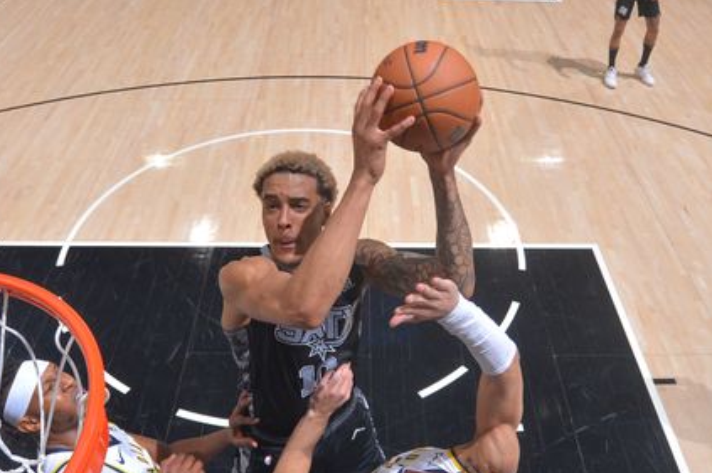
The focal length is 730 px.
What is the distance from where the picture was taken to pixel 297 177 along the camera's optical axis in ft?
8.06

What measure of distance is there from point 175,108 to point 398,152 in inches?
93.2

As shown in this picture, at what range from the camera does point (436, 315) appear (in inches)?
85.4

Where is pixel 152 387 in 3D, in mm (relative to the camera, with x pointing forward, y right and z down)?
(4478, -1240, 921)

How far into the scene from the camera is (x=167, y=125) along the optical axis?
714 cm

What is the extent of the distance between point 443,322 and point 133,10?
341 inches

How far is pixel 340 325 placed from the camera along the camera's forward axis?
2.77 m

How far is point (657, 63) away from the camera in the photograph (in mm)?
8354

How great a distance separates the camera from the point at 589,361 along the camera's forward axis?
185 inches

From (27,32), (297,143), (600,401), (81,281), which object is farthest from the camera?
(27,32)

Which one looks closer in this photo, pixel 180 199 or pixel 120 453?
pixel 120 453

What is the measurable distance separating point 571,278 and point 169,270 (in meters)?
2.93

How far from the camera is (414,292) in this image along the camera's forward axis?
7.29 ft

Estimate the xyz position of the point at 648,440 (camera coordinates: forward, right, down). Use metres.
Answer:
(4.22, 1.68, 1.17)

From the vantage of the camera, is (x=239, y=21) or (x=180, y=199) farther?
(x=239, y=21)

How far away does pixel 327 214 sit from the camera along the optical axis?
2542 mm

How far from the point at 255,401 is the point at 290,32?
268 inches

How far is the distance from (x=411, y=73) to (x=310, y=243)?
75cm

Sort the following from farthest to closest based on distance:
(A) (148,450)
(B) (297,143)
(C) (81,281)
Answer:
(B) (297,143), (C) (81,281), (A) (148,450)

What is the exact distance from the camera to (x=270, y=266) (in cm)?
231

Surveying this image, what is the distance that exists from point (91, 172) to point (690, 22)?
298 inches

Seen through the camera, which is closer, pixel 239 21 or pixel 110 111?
pixel 110 111

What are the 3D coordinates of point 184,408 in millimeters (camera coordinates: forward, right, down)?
(4343, -1014, 1012)
